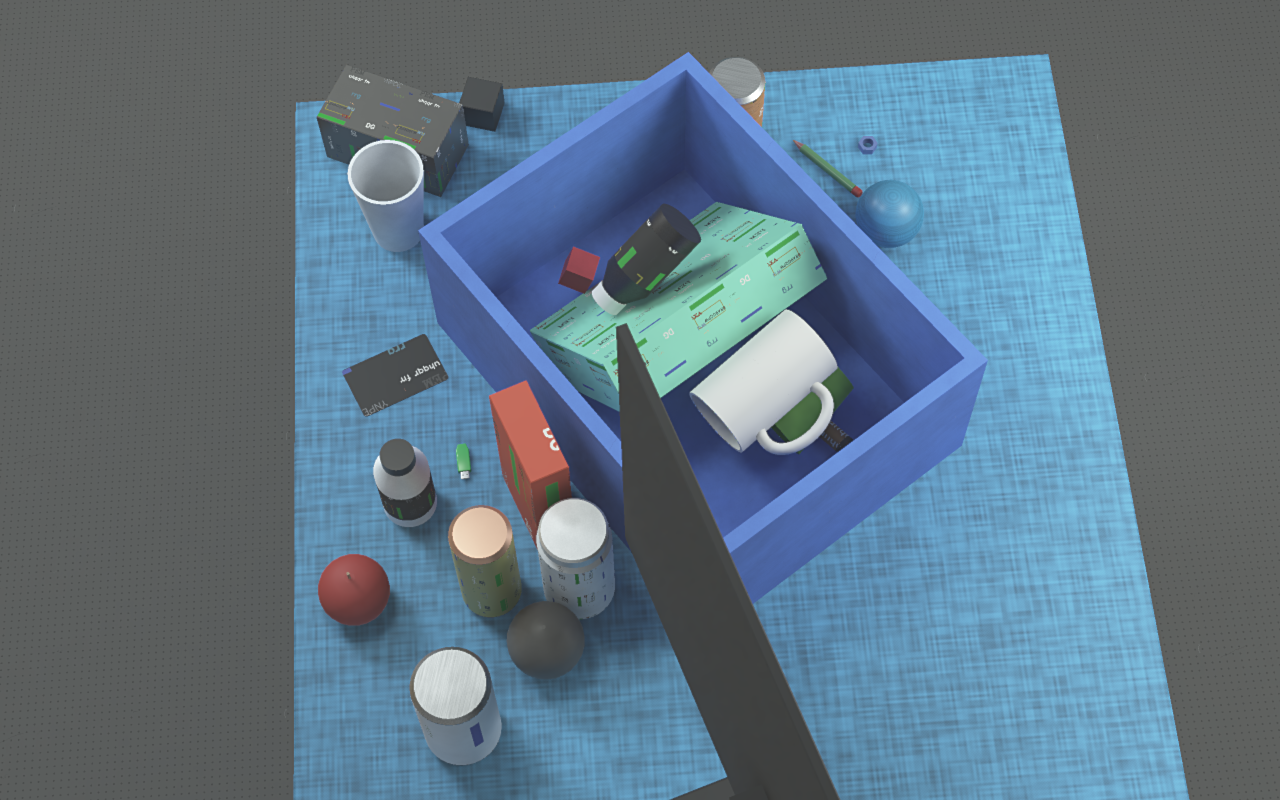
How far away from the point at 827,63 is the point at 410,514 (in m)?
1.336

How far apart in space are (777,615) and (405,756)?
0.344 meters

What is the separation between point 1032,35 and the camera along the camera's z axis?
9.738 feet

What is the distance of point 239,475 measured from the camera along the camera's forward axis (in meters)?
2.680

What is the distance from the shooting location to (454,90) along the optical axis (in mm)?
2938

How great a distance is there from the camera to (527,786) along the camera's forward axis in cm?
176.1

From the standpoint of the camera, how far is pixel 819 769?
126.4 centimetres

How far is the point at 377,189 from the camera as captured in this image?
1973mm

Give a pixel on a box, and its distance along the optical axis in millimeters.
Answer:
[688,304], 1790 millimeters

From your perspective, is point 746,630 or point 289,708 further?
point 289,708

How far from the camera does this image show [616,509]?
5.921 feet

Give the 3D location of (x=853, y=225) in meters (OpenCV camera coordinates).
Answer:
(0.185, -0.151, 1.802)

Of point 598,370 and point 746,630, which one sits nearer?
point 746,630

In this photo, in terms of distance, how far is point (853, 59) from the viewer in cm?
295.3

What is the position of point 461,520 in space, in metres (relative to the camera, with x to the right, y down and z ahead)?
(-0.148, 0.100, 1.724)

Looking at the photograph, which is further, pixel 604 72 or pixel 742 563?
pixel 604 72

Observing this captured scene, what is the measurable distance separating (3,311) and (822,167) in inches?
50.75

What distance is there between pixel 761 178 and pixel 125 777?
1.163 meters

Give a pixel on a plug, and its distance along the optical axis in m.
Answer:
(463, 461), 1.888 m
